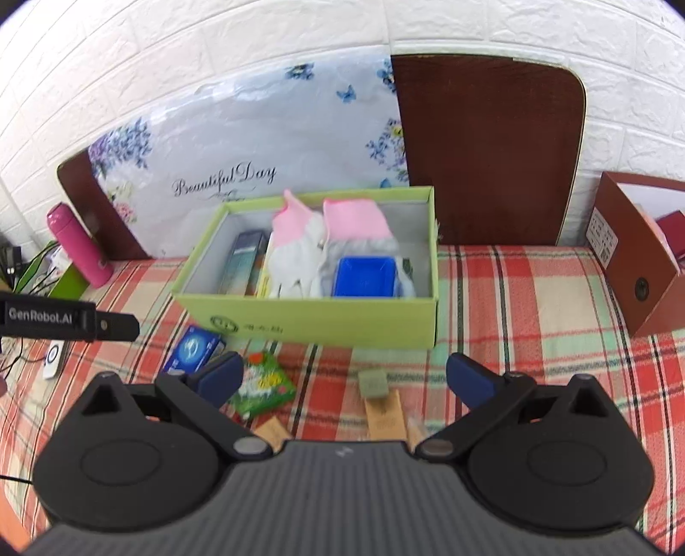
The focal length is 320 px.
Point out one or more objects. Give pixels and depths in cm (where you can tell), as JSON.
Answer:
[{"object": "green packet", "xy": [263, 382], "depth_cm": 29.5}, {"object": "blue medicine box", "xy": [192, 349], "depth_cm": 34.6}, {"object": "light green box", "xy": [308, 321], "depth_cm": 30.1}, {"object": "small grey-green cube", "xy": [373, 382], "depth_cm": 24.6}, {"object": "brown box", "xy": [638, 265]}, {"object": "pink bottle", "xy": [79, 246], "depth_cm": 46.6}]

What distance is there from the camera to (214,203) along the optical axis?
1.377 feet

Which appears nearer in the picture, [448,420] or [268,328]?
[448,420]

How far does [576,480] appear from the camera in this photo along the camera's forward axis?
37 millimetres

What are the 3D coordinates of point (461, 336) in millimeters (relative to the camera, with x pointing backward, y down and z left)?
(-313, 61, -123)

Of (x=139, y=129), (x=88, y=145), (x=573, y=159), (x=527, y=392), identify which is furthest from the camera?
(x=88, y=145)

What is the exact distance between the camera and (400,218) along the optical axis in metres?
0.378

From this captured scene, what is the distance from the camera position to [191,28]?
25.0cm

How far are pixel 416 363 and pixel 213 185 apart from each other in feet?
1.118

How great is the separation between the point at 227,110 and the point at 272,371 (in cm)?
29.3

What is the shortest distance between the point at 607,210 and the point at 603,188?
0.028m

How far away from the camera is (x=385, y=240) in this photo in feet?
1.101

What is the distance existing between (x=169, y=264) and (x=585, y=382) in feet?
1.911

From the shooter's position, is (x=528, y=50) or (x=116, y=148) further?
(x=116, y=148)

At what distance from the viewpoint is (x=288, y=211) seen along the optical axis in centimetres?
39.0

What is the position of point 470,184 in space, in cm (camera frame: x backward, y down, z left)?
(-33.8, -11.0, -14.7)

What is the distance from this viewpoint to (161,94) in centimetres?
31.7

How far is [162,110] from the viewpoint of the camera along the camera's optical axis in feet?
1.047
